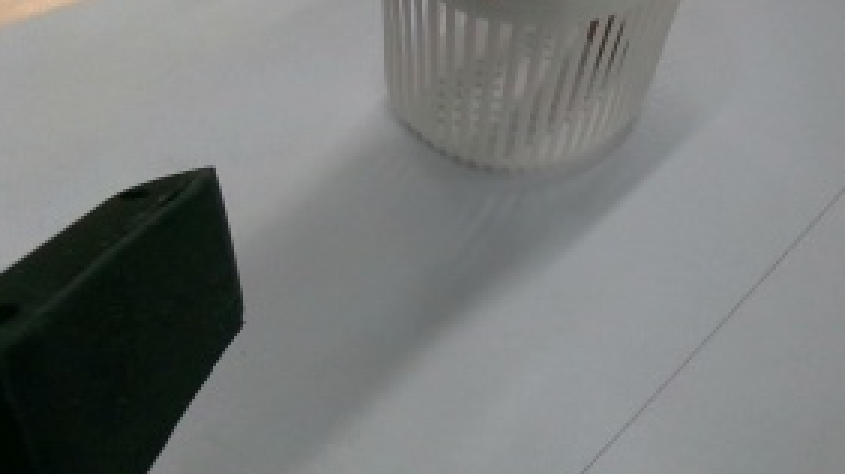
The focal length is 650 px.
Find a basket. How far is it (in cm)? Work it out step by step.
Location: (519, 70)
Edges: (386, 42), (670, 23)
Apparent size = sqrt((670 - 386)**2 + (42 - 23)**2) = 285 px
Actual size ~ 10.6 cm
Distance from the camera = focal length * actual size / apparent size = 650 * 10.6 / 285 = 24.2 cm
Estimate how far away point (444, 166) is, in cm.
27.0
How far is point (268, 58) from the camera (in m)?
0.291
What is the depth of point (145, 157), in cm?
25.0
